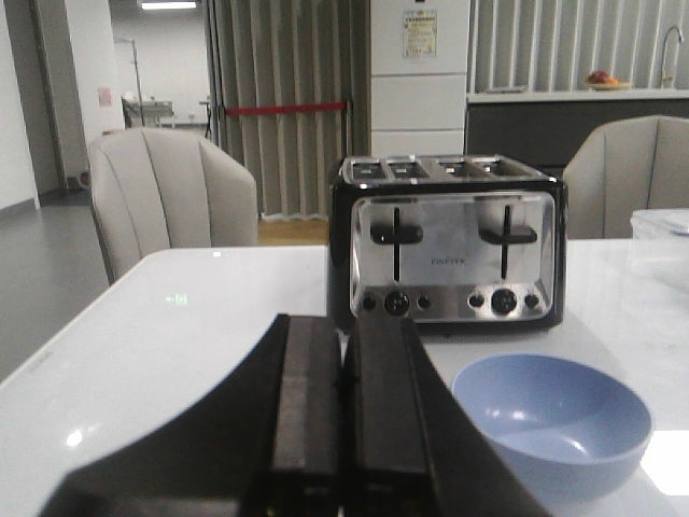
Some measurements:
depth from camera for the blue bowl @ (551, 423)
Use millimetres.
425 millimetres
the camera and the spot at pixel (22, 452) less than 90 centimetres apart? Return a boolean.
true
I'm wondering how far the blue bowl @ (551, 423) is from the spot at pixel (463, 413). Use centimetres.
38.9 centimetres
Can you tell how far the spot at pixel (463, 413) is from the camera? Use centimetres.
8.6 centimetres
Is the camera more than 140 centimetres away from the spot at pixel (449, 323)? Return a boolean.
false
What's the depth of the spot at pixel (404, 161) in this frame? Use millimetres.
697 millimetres
